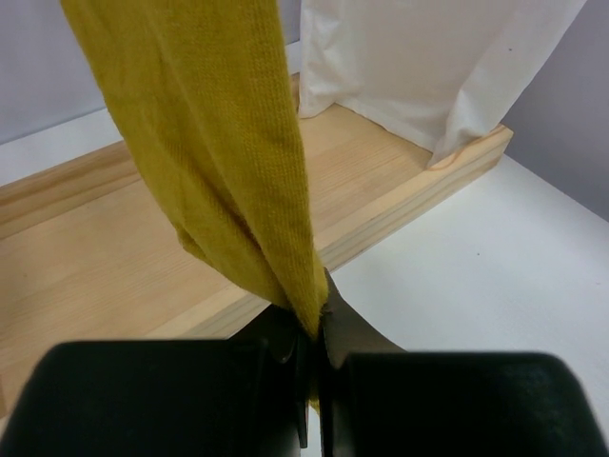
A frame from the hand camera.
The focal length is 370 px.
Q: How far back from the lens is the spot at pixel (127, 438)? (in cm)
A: 3.0 centimeters.
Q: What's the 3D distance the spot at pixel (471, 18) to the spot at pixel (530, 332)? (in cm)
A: 28.5 centimeters.
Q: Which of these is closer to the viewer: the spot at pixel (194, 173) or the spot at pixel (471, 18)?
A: The spot at pixel (194, 173).
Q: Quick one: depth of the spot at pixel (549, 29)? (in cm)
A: 29.2 centimeters.
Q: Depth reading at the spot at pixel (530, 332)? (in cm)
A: 32.0 centimeters.
